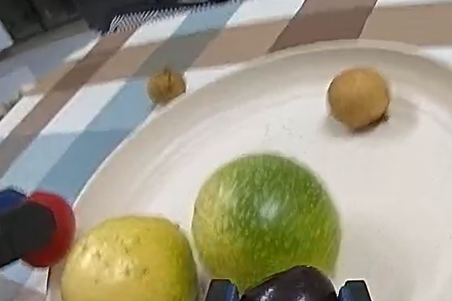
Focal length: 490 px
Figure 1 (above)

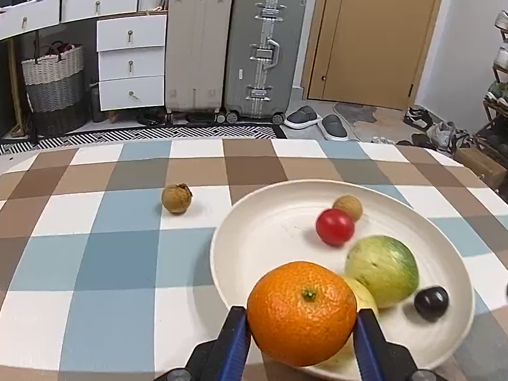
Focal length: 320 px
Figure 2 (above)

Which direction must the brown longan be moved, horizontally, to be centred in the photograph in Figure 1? left
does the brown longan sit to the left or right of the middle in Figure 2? left
